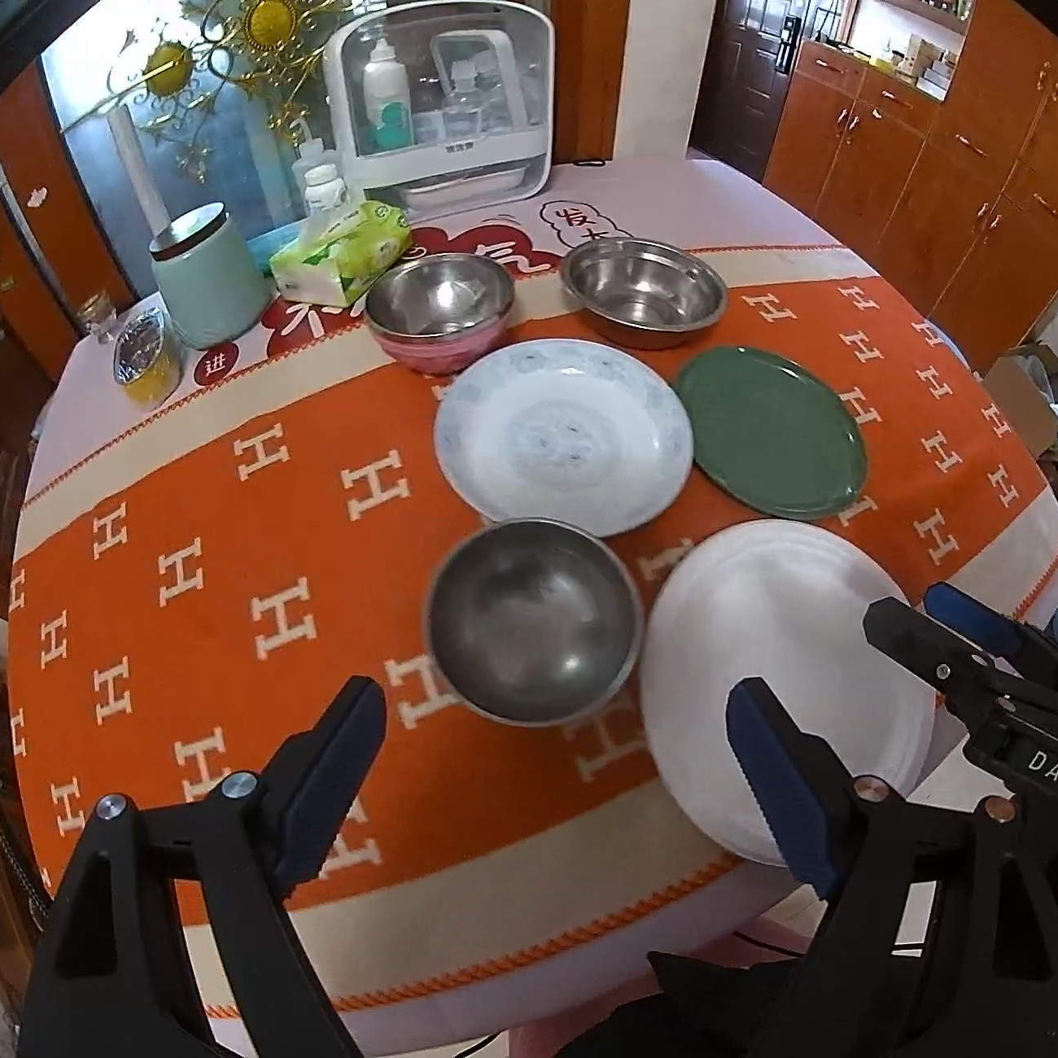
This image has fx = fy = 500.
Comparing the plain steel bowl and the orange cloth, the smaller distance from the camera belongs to the plain steel bowl.
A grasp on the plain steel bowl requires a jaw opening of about 0.112 metres.
